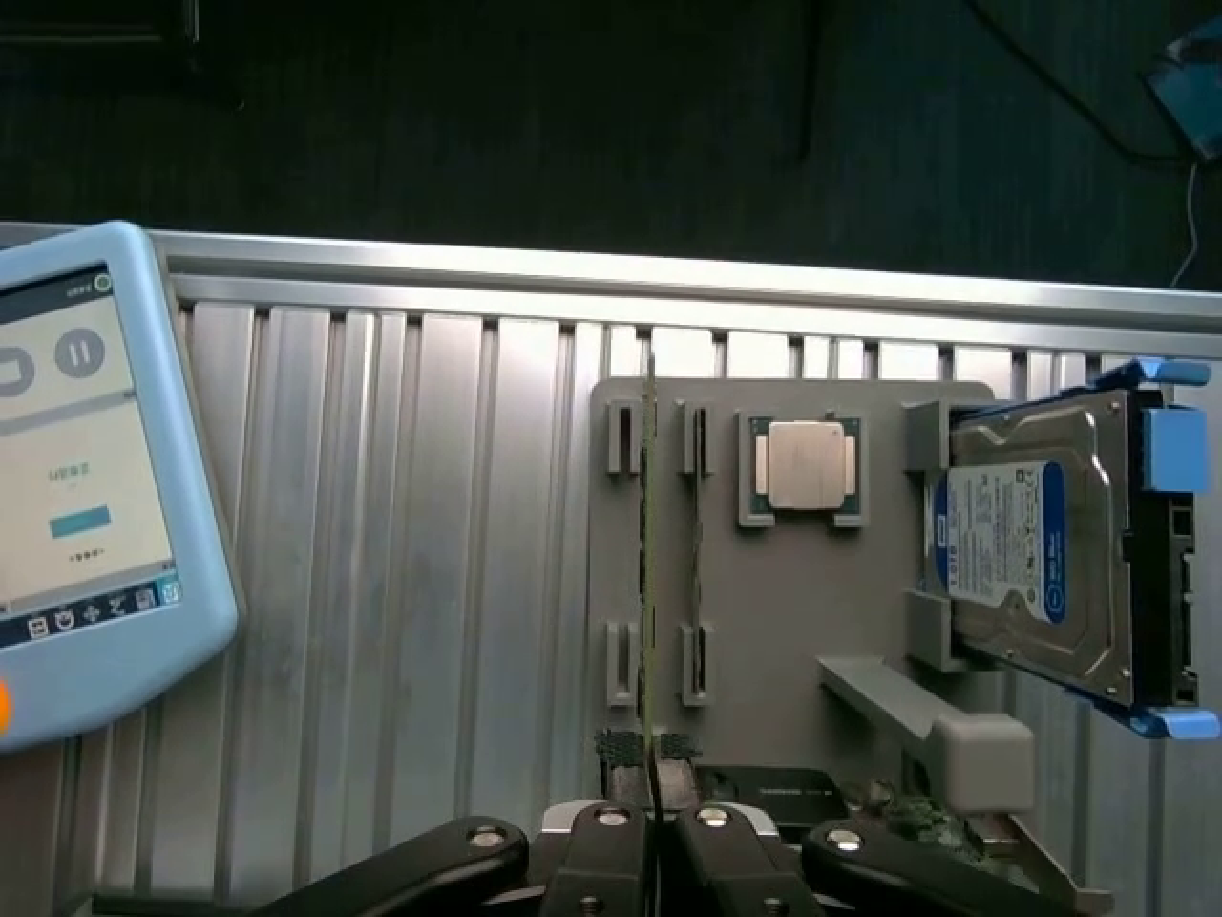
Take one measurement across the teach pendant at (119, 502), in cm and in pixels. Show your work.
Real span ≈ 22.8 cm
Edge pixels: (119, 222), (119, 717)
Span in the image = 717 - 222 = 495 px
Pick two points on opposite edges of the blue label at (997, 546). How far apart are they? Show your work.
Real span ≈ 5.9 cm
Edge pixels: (997, 465), (997, 608)
Span in the image = 608 - 465 = 143 px
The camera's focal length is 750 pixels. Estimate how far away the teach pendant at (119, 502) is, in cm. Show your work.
Depth = focal length × real span / span in the image = 750 × 22.8 / 495 = 34.5 cm
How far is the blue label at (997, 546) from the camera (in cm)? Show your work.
Depth = focal length × real span / span in the image = 750 × 5.9 / 143 = 30.9 cm
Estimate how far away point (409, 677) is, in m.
0.379
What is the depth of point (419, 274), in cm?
39.0
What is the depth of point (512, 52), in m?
1.246
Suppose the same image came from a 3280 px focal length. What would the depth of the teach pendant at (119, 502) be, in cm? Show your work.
Depth = focal length × real span / span in the image = 3280 × 22.8 / 495 = 151.1 cm
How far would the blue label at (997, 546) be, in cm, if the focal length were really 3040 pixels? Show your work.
Depth = focal length × real span / span in the image = 3040 × 5.9 / 143 = 125.4 cm
